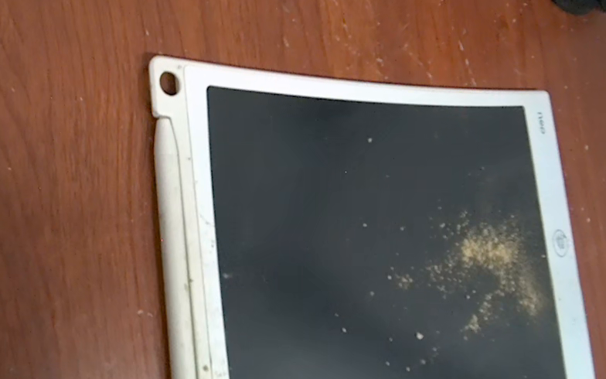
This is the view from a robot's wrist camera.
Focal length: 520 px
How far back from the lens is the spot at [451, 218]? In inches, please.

~10.6 inches.

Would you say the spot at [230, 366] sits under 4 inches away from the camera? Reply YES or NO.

NO.

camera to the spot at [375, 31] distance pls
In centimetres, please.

~25.5 centimetres.

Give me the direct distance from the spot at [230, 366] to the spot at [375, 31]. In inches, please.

~6.1 inches.

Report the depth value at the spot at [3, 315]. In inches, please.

~5.1 inches.

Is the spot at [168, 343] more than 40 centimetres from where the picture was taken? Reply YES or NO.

NO.

